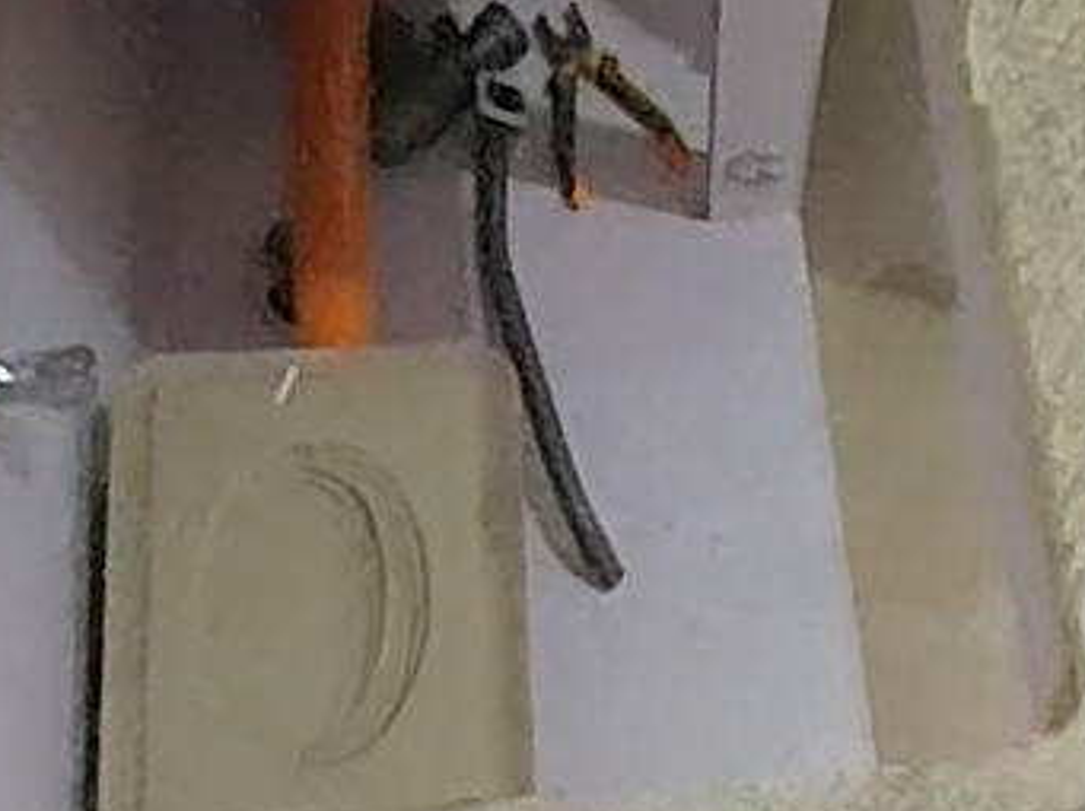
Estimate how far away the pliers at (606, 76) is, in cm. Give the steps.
Edges: (533, 22), (588, 195)
Real size across the view ~ 15.4 cm
Apparent size = sqrt((588 - 533)**2 + (195 - 22)**2) = 182 px
Focal length ~ 1770 px
Distance from the camera = focal length * real size / apparent size = 1770 * 15.4 / 182 = 149.8 cm
